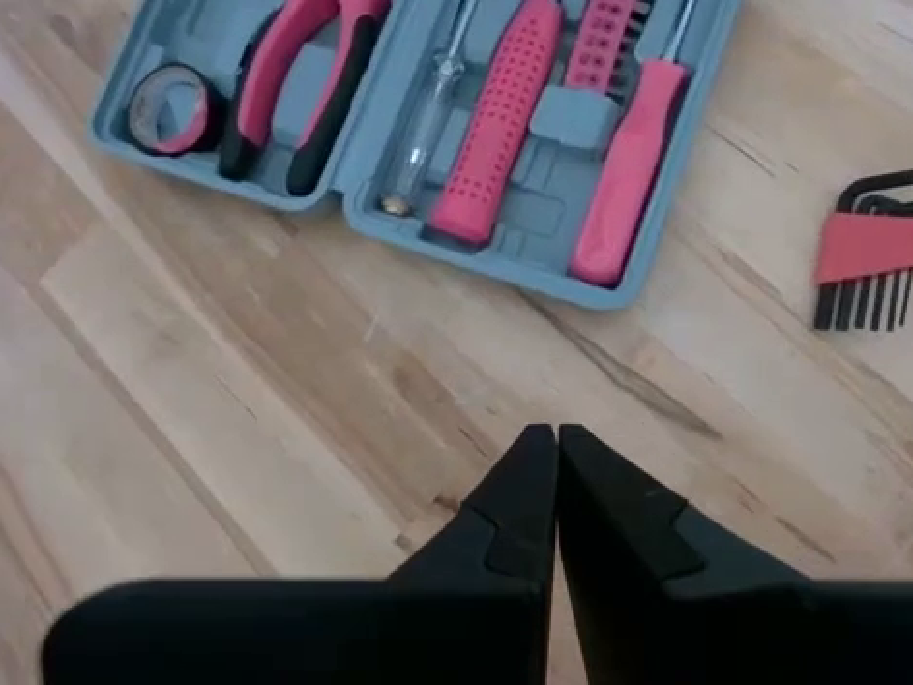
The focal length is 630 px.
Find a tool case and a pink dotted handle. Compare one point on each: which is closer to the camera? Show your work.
Tool case: at (194, 28), depth ≈ 29.4 cm
Pink dotted handle: at (465, 213), depth ≈ 24.3 cm
Depths: 24.3 < 29.4
Closer to the camera: pink dotted handle
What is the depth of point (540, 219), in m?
0.26
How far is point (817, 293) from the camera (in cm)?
23.9
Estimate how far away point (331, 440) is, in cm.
26.0
